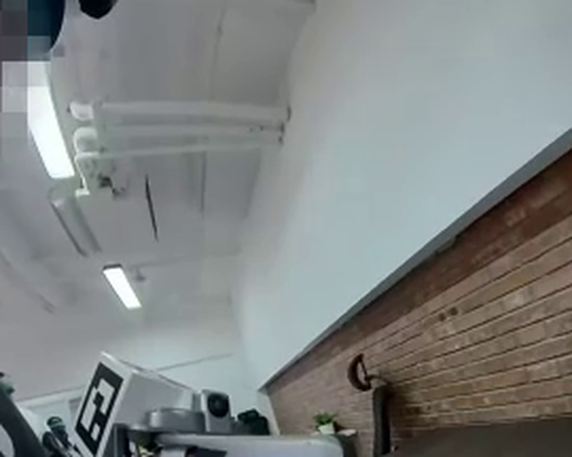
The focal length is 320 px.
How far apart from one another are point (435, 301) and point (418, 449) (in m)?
0.578

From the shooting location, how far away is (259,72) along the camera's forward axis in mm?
2310

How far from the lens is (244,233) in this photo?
379.7 cm

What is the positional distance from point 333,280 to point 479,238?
885 millimetres

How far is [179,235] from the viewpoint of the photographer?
3706mm

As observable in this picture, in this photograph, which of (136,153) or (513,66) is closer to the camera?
(513,66)

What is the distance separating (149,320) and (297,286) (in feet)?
12.233

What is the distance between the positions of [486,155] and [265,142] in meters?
1.779

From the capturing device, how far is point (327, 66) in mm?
1677

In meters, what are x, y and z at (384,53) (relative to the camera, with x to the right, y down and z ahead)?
(0.331, -0.691, 1.199)

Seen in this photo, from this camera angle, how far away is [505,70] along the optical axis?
684mm

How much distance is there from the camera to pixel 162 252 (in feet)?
12.852

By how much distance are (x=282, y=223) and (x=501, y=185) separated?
5.957ft

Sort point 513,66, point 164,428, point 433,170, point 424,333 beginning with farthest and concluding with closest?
point 424,333
point 433,170
point 513,66
point 164,428

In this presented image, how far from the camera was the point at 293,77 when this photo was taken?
7.083 feet

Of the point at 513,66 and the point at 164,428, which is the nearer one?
the point at 164,428

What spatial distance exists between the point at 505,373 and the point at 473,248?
0.438m

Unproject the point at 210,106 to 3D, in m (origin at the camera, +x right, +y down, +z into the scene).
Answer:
(-0.481, -0.754, 2.125)

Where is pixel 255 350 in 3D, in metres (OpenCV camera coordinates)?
(-0.458, 1.543, 4.098)

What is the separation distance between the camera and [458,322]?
989 mm

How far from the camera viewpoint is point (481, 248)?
898mm

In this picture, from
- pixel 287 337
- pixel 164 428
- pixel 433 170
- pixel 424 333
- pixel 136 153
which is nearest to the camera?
pixel 164 428
